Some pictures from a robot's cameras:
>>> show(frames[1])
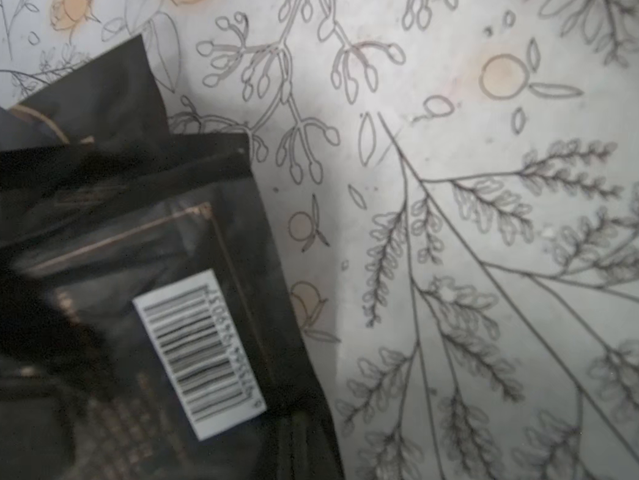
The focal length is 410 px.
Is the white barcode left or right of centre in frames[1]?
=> Left.
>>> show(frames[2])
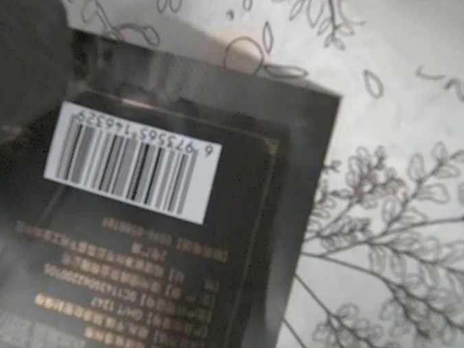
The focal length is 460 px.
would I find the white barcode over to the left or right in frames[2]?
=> Left.
